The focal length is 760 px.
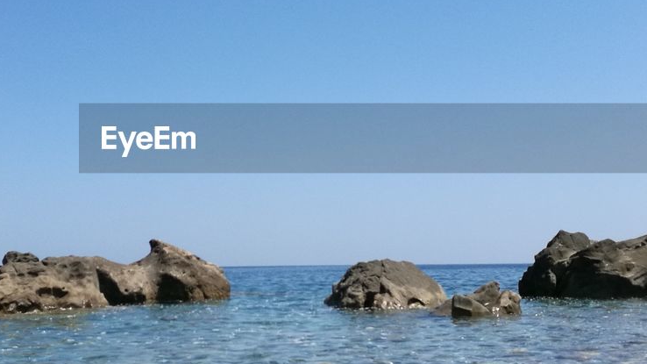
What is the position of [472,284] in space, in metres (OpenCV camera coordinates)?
(11.14, 7.68, 59.17)

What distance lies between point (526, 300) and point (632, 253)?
506cm

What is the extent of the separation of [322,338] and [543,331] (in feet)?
17.1

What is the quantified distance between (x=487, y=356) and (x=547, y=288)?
23.9 metres

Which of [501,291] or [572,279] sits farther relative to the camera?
[572,279]

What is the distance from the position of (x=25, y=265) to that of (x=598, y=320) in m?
18.1

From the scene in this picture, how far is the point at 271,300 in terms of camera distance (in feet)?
110

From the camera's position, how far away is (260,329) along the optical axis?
1944 cm

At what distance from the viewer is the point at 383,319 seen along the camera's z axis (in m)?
22.1

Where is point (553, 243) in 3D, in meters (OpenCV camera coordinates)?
(11.17, 2.96, 38.69)

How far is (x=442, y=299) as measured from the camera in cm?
2773

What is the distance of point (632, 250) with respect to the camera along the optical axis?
34.9 m

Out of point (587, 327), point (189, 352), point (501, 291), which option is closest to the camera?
point (189, 352)

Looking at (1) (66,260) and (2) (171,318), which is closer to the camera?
(2) (171,318)

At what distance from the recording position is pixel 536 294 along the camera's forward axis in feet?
123

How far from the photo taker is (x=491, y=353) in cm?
1433

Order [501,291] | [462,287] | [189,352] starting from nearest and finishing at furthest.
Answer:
[189,352]
[501,291]
[462,287]

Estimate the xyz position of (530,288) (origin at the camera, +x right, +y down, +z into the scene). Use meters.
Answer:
(9.81, 5.02, 37.76)

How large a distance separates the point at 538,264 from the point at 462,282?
2675 cm

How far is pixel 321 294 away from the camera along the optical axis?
132ft

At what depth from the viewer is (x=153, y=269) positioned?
3034 centimetres

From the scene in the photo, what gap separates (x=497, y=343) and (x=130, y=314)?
12.6m

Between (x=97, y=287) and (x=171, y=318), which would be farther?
(x=97, y=287)
